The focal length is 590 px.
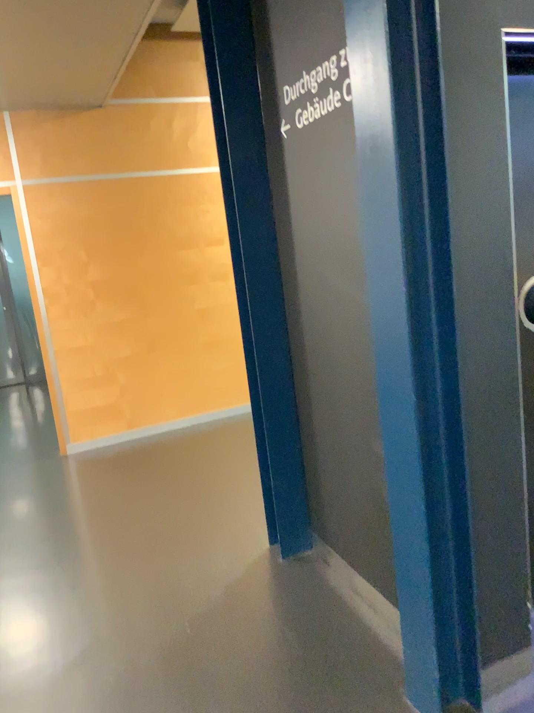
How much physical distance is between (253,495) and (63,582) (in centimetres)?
110

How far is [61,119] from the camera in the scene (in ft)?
14.3

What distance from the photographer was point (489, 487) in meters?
1.72

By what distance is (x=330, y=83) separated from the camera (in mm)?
1832

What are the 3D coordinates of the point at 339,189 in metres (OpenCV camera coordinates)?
(0.24, -0.52, 1.94)

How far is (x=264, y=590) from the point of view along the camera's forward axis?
243cm

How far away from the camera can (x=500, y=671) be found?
181cm

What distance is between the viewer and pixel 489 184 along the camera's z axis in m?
1.60

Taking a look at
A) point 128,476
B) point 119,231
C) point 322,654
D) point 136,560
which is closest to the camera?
point 322,654

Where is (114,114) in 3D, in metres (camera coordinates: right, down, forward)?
(-1.16, -1.79, 4.52)

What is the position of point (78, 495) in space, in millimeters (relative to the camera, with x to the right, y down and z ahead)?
(-1164, 910, 3658)

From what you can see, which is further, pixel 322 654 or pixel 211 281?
pixel 211 281

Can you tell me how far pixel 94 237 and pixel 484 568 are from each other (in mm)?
3751

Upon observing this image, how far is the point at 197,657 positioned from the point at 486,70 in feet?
6.78

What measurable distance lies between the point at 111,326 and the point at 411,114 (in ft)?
11.8

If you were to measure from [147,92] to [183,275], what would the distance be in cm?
144

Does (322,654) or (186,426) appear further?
(186,426)

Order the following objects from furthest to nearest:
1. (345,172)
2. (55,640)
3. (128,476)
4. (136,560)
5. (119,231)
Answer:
(119,231)
(128,476)
(136,560)
(55,640)
(345,172)

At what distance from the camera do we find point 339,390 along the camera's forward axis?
219 centimetres

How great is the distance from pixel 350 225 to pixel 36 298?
3220 millimetres

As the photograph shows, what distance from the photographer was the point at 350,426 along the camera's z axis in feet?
7.09

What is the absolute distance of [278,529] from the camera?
106 inches

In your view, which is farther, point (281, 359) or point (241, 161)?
point (281, 359)
